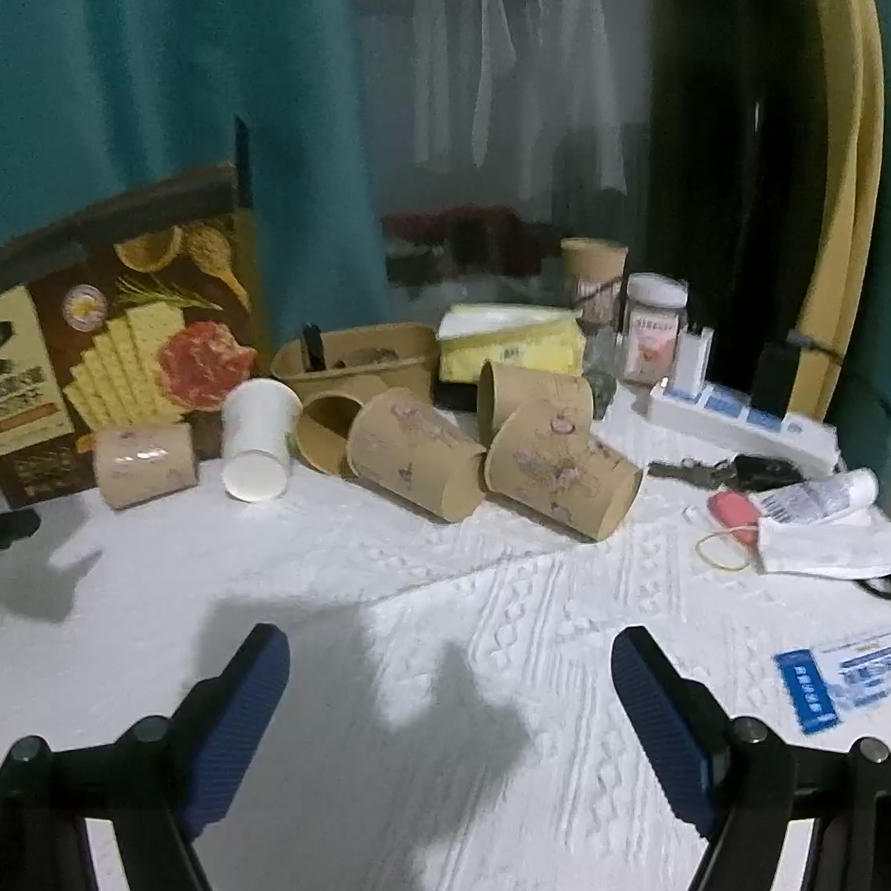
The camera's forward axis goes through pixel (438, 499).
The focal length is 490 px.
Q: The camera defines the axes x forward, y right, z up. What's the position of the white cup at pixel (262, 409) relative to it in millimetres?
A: 364, -146, 71
